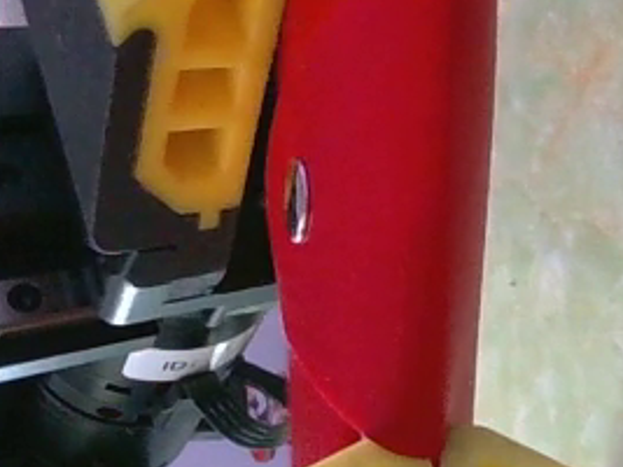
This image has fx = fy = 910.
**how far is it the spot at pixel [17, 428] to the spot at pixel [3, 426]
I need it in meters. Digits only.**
0.004

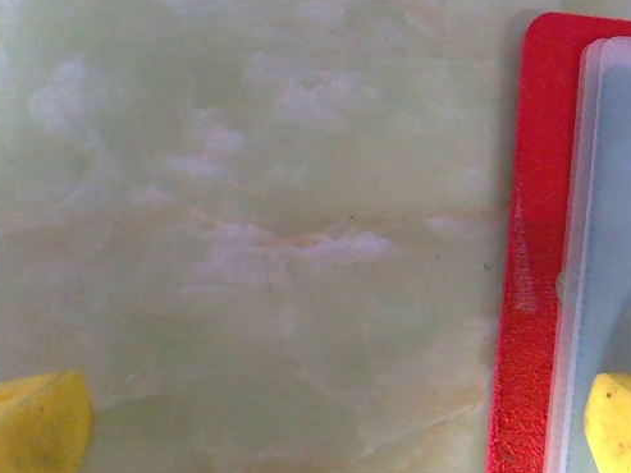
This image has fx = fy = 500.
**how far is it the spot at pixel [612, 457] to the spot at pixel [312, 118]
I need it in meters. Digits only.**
0.082

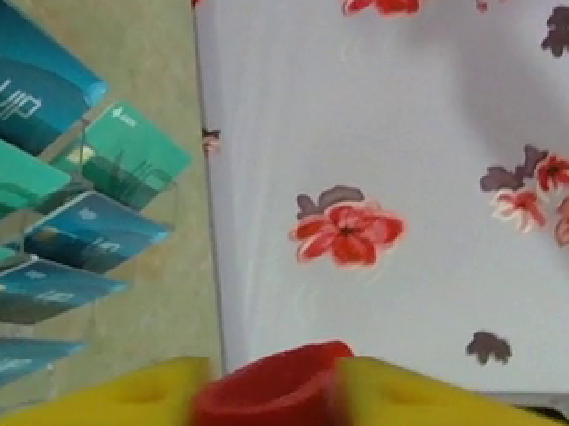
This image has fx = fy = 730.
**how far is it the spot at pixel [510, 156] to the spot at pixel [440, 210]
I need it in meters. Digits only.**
0.091

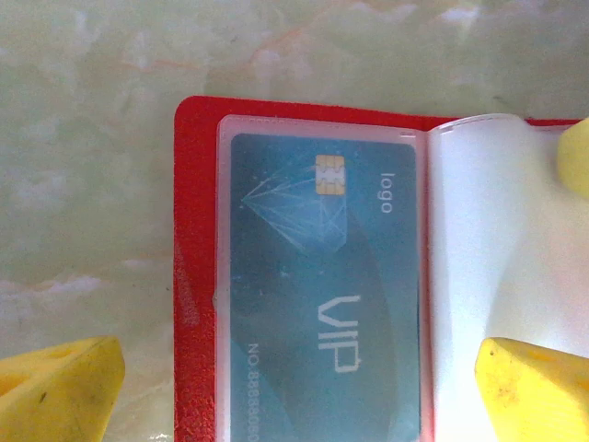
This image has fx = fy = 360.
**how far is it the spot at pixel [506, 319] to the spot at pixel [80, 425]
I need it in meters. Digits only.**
0.109

